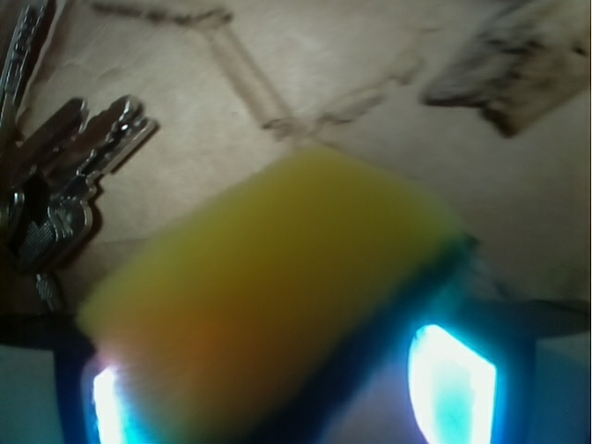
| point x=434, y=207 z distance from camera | 6.7 cm |
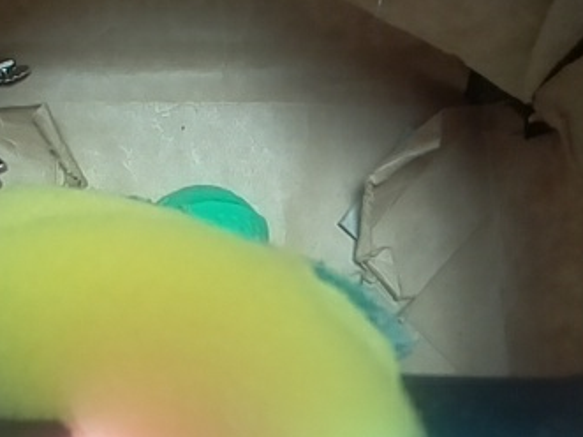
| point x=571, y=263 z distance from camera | 21.4 cm |
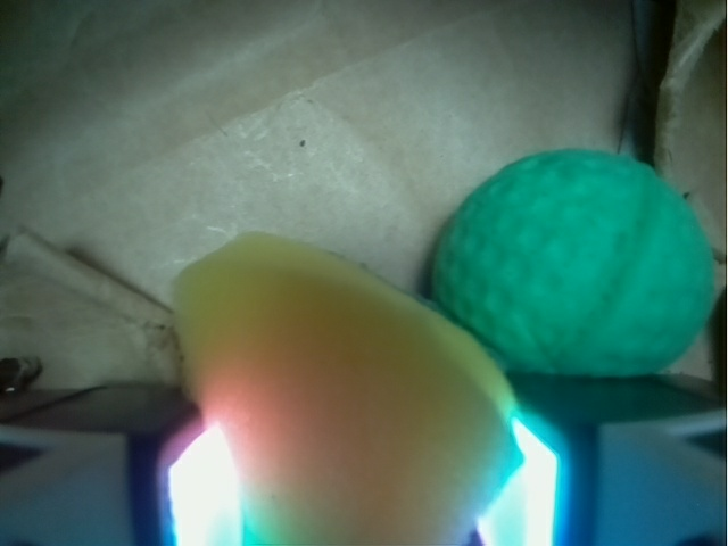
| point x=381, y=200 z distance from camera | 7.1 cm |
